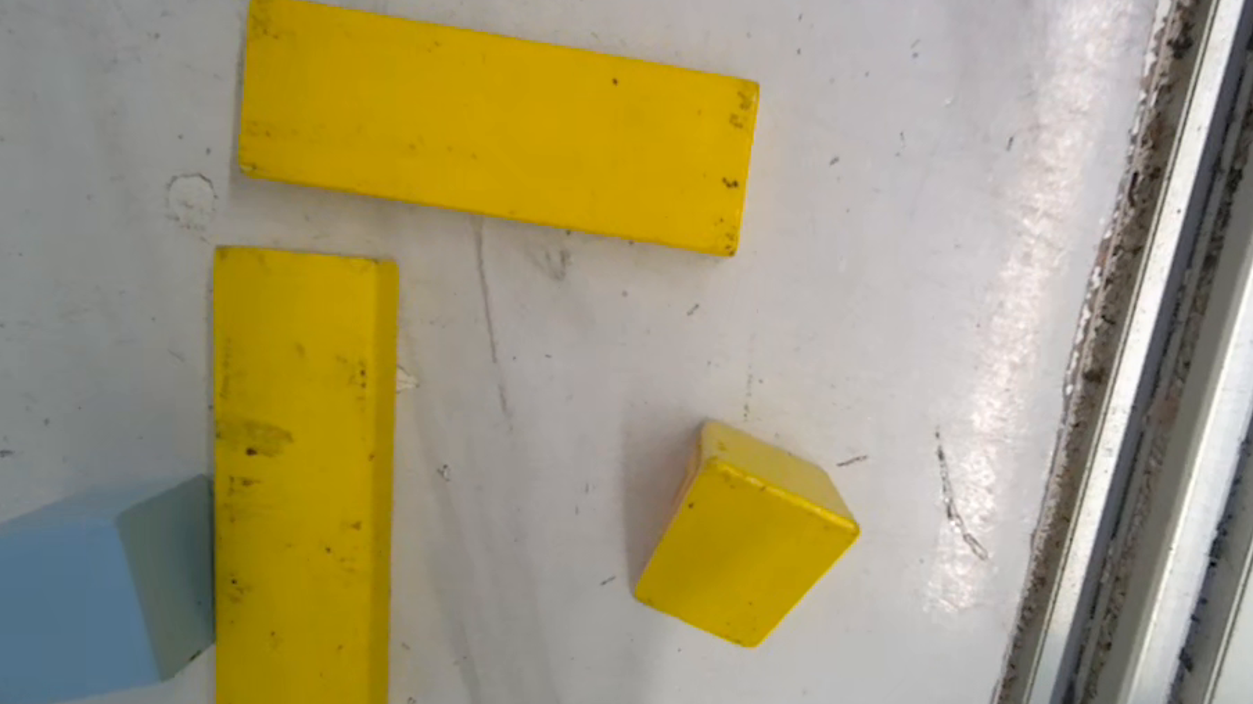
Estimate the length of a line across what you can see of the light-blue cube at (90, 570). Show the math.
Real span ~ 3.2 cm
Endpoints: (76, 498), (116, 692)
Span in pixels = sqrt((116 - 76)**2 + (692 - 498)**2) = 198 px
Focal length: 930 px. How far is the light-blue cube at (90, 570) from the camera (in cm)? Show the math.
Distance = focal length * real span / span in pixels = 930 * 3.2 / 198 = 15.0 cm
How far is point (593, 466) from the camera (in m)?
0.189
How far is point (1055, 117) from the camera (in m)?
0.183
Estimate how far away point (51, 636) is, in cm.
15.9
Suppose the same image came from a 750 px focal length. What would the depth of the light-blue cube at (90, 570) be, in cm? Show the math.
Distance = focal length * real span / span in pixels = 750 * 3.2 / 198 = 12.1 cm
